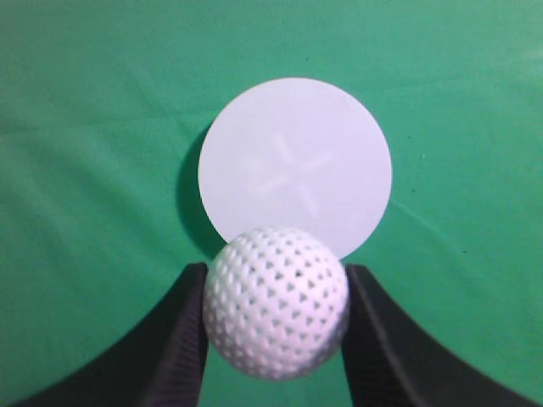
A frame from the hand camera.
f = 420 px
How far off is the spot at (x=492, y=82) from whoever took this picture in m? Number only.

0.251

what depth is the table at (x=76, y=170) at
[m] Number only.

0.291

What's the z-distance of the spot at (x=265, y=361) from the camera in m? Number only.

0.093

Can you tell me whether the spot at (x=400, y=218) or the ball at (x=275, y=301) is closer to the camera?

ball at (x=275, y=301)

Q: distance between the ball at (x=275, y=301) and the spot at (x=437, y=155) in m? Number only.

0.196

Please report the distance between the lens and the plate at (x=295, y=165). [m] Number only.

0.260

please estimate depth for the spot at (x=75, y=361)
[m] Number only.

0.283

